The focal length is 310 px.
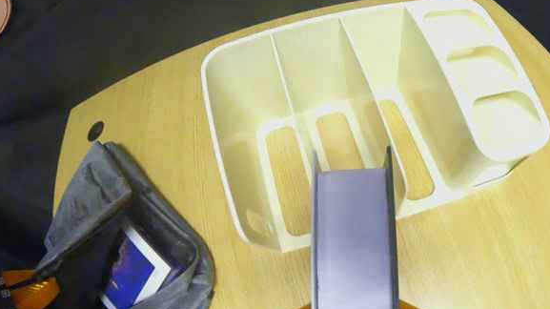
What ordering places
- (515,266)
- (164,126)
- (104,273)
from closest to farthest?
1. (515,266)
2. (104,273)
3. (164,126)

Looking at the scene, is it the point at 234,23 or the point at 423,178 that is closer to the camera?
the point at 423,178

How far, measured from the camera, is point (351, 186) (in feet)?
0.42

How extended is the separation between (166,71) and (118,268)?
1.592ft

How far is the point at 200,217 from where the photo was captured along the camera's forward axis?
45.1 centimetres

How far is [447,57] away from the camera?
273mm

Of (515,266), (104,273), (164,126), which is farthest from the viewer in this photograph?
(164,126)

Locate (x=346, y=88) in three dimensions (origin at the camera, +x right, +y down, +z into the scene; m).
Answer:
(0.098, -0.109, 0.419)

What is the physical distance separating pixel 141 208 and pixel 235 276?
0.20 m

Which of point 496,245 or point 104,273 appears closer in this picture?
point 496,245

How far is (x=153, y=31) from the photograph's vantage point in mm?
568

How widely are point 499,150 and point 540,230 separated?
7.63 inches

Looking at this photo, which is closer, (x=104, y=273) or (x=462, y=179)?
(x=462, y=179)

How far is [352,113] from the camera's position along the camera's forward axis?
438mm

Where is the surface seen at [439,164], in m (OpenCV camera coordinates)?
(0.213, 0.012, 0.355)

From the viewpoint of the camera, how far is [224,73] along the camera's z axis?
354mm

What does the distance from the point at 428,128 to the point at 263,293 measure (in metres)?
0.33

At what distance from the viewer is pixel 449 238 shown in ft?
1.06

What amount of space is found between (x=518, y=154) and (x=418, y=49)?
0.17 m

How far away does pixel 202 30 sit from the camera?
60.2cm

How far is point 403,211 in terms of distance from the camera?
35.8 centimetres

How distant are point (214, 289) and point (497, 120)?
43.0 centimetres

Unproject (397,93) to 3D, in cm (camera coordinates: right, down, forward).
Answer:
(18.1, -10.8, 42.7)
